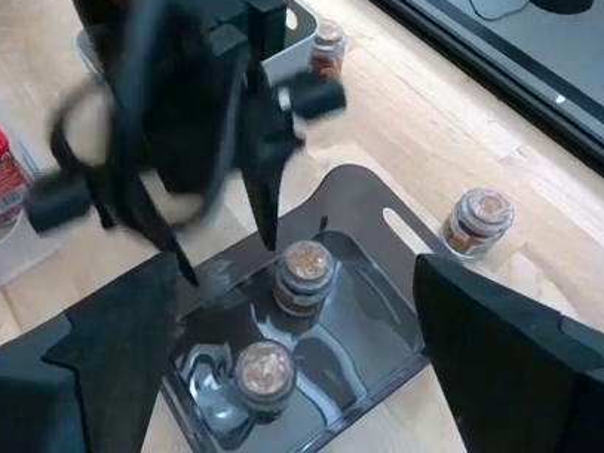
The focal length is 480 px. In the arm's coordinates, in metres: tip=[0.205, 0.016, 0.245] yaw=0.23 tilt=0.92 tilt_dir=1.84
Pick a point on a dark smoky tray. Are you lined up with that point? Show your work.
Dark smoky tray: pixel (355, 346)
Spot straight below the gripper: (288, 416)
Gap right in the image ≈ 0.051 m
Gap up in the image ≈ 0.048 m
Image right, in the arm's axes = (cos(yaw), sin(yaw)) = (cos(0.23), sin(0.23)) = (0.974, 0.228)
Image up, in the arm's axes = (-sin(yaw), cos(yaw)) = (-0.228, 0.974)
Move = gap right × image right + gap up × image up = 0.051 × (0.974, 0.228) + 0.048 × (-0.228, 0.974) = (0.039, 0.058) m
New position = tip + move = (0.205, 0.016) + (0.039, 0.058) = (0.244, 0.074) m
Length of the move = √(0.039² + 0.058²) = 0.070 m
Lined up (within 0.02 m)? 0.070 ≥ 0.02, so no
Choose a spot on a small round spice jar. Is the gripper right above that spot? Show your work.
Small round spice jar: pixel (480, 220)
Spot straight below the gripper: (288, 416)
Gap right in the image ≈ 0.146 m
Gap up in the image ≈ 0.127 m
Image right, in the arm's axes = (cos(yaw), sin(yaw)) = (cos(0.23), sin(0.23)) = (0.974, 0.228)
Image up, in the arm's axes = (-sin(yaw), cos(yaw)) = (-0.228, 0.974)
Move = gap right × image right + gap up × image up = 0.146 × (0.974, 0.228) + 0.127 × (-0.228, 0.974) = (0.113, 0.157) m
New position = tip + move = (0.205, 0.016) + (0.113, 0.157) = (0.318, 0.173) m
Length of the move = √(0.113² + 0.157²) = 0.193 m
Lined up (within 0.02 m)? 0.193 ≥ 0.02, so no
